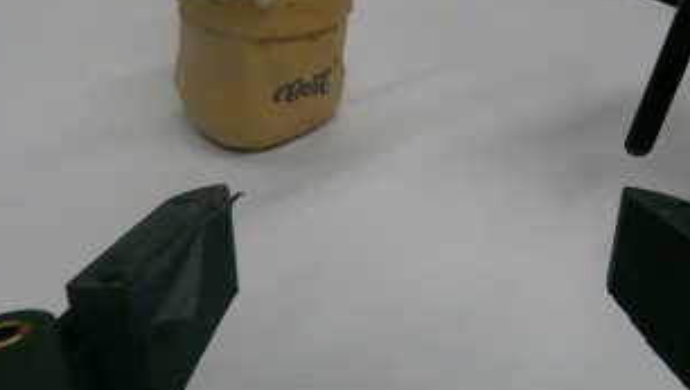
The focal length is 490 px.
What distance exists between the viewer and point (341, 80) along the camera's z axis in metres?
0.25

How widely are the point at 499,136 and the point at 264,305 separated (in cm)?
16.6

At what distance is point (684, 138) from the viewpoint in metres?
0.29

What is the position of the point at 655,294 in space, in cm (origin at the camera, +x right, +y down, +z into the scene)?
(5.3, 1.7, 8.0)

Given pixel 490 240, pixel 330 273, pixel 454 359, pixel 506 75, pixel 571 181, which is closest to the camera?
pixel 454 359

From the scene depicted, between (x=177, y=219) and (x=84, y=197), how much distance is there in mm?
154

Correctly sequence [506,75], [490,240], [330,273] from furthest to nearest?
1. [506,75]
2. [490,240]
3. [330,273]

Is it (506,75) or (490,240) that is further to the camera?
(506,75)

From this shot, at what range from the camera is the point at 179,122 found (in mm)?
255

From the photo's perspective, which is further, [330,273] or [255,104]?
[255,104]

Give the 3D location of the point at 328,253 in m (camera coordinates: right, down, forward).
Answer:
(-0.007, 0.024, 0.203)

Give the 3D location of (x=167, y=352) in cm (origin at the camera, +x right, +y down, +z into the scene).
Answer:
(-2.6, 2.3, 7.3)

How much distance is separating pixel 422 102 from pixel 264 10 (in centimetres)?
12.5

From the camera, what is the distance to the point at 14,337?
62 millimetres

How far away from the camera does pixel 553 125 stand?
287 millimetres

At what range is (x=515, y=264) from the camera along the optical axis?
0.21 m

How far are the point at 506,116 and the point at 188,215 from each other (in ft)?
0.80

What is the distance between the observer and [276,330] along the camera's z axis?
17.6 centimetres

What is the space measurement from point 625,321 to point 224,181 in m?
0.18

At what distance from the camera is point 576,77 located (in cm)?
33.1

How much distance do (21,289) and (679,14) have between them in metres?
0.27

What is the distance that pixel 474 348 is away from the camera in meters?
0.18

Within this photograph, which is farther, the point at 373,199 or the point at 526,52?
the point at 526,52
